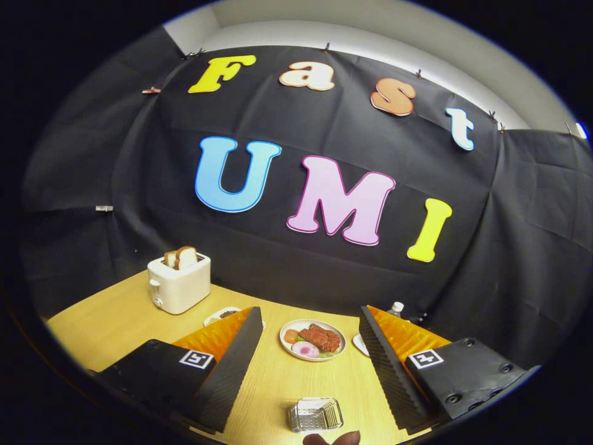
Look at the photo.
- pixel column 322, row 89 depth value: 601 mm.
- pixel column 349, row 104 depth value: 611 mm.
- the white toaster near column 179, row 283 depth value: 494 mm.
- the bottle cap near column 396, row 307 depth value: 429 mm.
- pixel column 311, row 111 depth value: 630 mm.
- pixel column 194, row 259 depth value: 607 mm.
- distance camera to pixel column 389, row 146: 632 mm.
